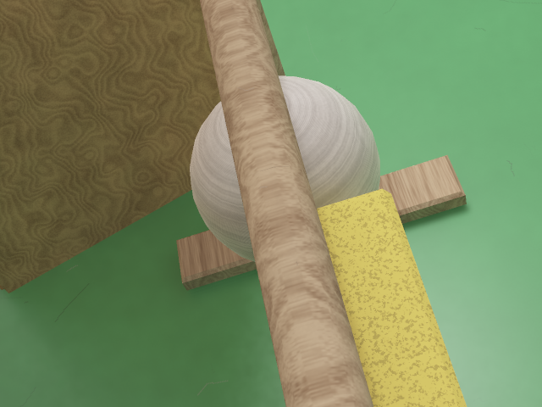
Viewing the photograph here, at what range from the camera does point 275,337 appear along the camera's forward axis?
18.2cm

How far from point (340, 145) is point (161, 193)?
0.799ft

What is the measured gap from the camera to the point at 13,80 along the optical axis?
1.270ft

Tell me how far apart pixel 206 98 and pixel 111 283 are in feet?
0.394

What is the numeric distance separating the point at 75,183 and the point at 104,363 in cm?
10.0

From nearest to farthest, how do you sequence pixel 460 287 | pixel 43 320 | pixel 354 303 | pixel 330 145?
pixel 354 303 < pixel 330 145 < pixel 460 287 < pixel 43 320

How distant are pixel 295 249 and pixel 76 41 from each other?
0.787 ft

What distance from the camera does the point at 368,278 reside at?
0.213 meters

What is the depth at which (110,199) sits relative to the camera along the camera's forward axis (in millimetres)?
467

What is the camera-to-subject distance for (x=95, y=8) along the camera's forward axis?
1.252 feet

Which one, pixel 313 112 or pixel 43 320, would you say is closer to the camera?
pixel 313 112

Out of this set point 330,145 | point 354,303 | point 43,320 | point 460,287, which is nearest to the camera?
point 354,303

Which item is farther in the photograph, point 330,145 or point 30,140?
point 30,140

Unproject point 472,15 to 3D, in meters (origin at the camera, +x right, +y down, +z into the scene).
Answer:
(0.130, -0.122, 0.519)

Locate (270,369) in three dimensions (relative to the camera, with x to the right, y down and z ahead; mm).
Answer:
(0, 84, 406)

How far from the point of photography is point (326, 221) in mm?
228

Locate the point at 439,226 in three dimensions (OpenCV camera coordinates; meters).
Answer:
(0.090, 0.013, 0.430)

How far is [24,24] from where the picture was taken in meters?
0.371

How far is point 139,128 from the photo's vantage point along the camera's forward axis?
0.441 meters

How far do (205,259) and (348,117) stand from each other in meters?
0.199

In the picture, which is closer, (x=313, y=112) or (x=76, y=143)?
(x=313, y=112)

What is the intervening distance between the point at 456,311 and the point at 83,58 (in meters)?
0.223

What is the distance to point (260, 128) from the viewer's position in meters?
0.216
